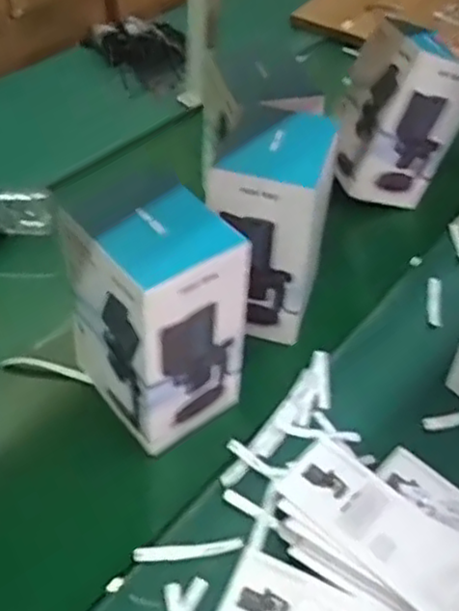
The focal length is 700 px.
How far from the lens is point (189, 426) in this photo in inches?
29.62

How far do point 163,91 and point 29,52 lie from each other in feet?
0.956

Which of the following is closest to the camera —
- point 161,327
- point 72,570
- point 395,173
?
point 161,327

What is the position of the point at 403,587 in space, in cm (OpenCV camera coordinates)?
(14.8, 23.7, 62.2)

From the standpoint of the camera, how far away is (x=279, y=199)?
2.333ft

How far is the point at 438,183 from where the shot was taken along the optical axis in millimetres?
1020

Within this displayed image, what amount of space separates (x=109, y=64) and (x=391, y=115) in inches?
25.57

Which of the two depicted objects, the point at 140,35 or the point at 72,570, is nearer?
the point at 72,570

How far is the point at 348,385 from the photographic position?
42.05 inches

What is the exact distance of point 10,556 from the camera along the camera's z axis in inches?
29.05

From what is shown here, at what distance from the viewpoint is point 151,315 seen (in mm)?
603

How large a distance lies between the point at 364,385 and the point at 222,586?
1.544 ft

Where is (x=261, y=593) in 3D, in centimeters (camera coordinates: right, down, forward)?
(2.8, 24.6, 63.6)

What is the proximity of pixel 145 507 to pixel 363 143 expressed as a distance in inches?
22.95

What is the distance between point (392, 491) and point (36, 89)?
0.918 meters

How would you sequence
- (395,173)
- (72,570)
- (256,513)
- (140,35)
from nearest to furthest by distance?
(256,513) < (72,570) < (395,173) < (140,35)

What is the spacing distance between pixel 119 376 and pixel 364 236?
494mm

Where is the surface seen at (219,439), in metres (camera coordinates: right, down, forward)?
(-0.011, 0.149, 0.808)

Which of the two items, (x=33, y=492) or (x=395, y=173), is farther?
(x=395, y=173)

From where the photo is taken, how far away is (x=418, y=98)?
2.997 ft

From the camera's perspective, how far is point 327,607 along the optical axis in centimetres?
62.2

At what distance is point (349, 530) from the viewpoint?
2.136 ft

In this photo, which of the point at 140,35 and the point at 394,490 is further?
the point at 140,35
